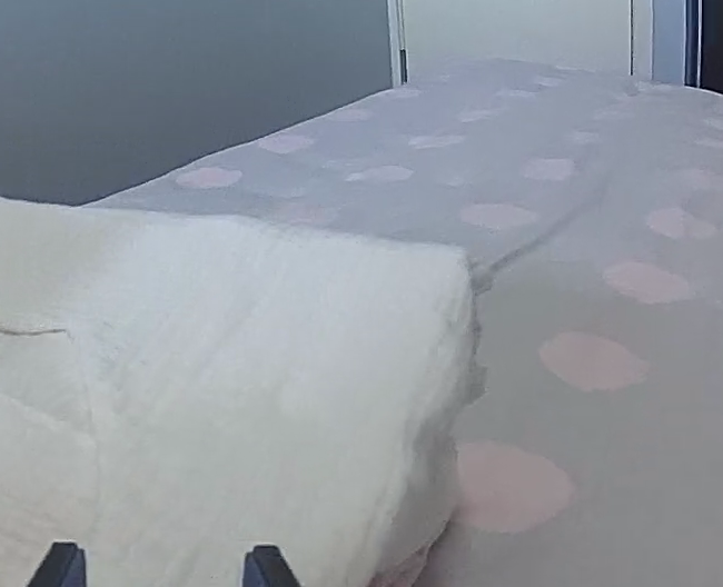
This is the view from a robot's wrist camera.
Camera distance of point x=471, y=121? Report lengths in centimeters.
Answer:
106.3 cm.
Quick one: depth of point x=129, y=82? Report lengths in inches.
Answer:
71.6 in.
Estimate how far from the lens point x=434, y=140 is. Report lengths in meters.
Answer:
0.982 m.
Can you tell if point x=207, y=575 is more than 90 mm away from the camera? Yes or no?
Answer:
Yes.
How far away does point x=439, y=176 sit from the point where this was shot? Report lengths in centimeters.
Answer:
85.6 cm.
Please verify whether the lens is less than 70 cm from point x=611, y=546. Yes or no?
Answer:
Yes.
